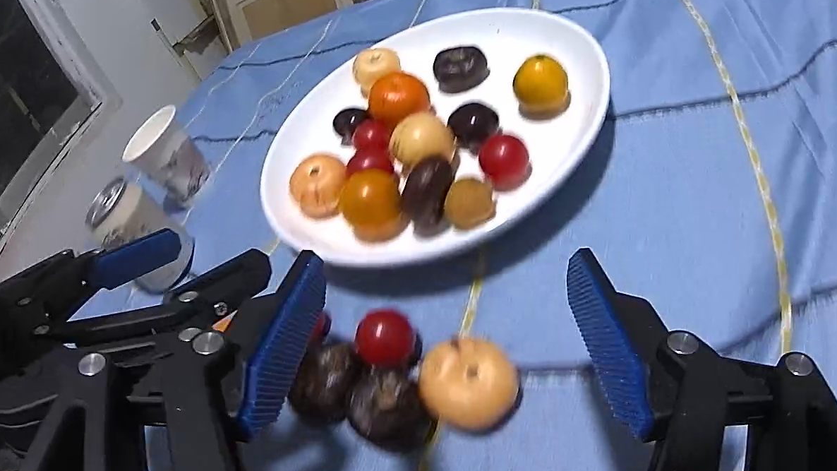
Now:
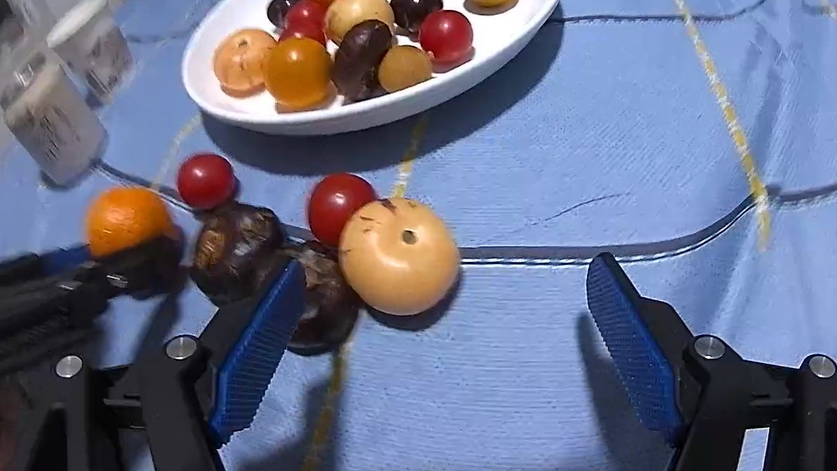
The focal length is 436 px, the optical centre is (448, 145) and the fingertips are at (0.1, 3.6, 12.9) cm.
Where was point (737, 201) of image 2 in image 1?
[768, 312]
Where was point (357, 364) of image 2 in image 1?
[436, 465]
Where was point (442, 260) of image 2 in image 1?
[504, 385]
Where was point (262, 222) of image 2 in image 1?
[346, 352]
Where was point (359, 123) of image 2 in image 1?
[430, 257]
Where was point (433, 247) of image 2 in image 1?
[496, 376]
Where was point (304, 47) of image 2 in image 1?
[374, 181]
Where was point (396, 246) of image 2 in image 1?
[465, 377]
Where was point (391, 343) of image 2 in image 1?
[464, 449]
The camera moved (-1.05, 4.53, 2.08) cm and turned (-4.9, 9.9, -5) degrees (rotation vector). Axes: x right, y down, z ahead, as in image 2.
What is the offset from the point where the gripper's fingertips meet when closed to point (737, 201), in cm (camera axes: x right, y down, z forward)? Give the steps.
Same point in image 1: (768, 312)
Lens distortion: too large to triangulate
Estimated depth ≈ 14.1 cm
Right of the camera ≈ 11.3 cm
Down from the camera ≈ 2.2 cm
From the fingertips = (right, down, depth) - fingertips = (11.3, 2.2, 14.1) - (0.1, 3.6, 12.9) = (11.2, -1.4, 1.2) cm
Is that point where the fingertips would close? no
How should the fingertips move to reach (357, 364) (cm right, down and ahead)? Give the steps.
Same point in image 1: (436, 465)
Lens distortion: too large to triangulate
Estimated depth ≈ 14.0 cm
Right of the camera ≈ -3.3 cm
Down from the camera ≈ 7.9 cm
From the fingertips = (right, down, depth) - fingertips = (-3.3, 7.9, 14.0) - (0.1, 3.6, 12.9) = (-3.4, 4.3, 1.1) cm
Is that point where the fingertips would close? no
